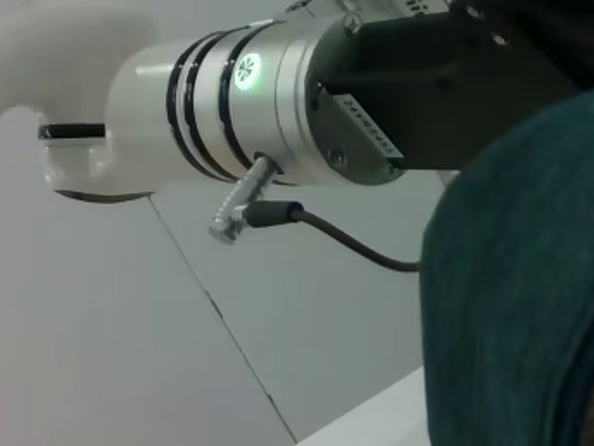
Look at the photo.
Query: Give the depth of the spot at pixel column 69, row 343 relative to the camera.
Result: 1.30 m
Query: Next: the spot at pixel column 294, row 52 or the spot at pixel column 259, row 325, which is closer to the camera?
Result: the spot at pixel column 294, row 52
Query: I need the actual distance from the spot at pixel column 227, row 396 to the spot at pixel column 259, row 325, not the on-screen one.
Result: 0.10 m
